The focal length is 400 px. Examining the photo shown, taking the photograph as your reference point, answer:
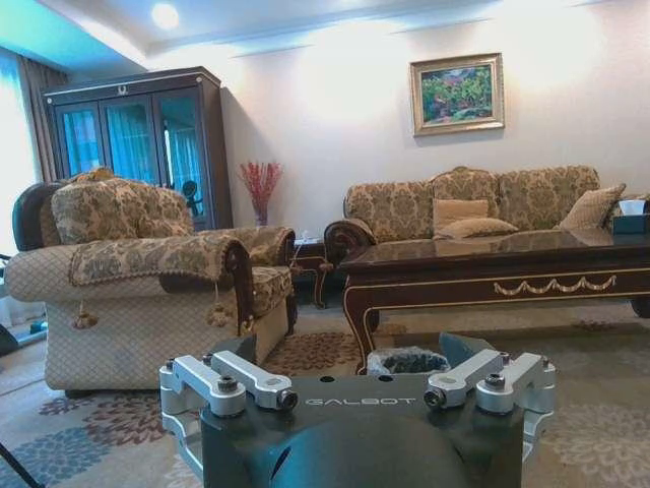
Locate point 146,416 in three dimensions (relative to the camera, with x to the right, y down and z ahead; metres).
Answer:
(-0.712, 0.657, 1.560)

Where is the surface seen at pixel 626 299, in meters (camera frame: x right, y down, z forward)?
(1.986, 0.335, 2.652)

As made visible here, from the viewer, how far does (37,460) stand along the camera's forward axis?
1.32 metres

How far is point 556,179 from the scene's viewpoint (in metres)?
3.29

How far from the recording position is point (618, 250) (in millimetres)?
1534

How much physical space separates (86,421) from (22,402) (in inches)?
19.14

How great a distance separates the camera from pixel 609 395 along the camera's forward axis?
1.43 meters

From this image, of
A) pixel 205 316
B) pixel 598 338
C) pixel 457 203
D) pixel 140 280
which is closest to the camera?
pixel 140 280

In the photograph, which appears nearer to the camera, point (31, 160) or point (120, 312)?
point (120, 312)

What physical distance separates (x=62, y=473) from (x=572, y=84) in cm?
431.2

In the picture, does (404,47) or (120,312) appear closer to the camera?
(120,312)

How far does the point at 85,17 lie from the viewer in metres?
3.19

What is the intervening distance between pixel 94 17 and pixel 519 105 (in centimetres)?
371.2

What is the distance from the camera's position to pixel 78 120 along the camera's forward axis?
3791mm

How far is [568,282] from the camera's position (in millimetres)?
1592

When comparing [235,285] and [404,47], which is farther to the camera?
[404,47]

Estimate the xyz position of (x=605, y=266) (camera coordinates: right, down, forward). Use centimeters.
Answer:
(109.1, 7.0, 156.4)

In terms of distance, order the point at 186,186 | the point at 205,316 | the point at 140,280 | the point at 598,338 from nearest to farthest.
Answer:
the point at 140,280
the point at 205,316
the point at 598,338
the point at 186,186

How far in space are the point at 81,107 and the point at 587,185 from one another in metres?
4.53

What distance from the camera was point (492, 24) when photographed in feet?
11.66

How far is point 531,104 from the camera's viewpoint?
356.3 cm

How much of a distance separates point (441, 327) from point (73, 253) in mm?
1940

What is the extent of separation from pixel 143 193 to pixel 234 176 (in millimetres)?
1905
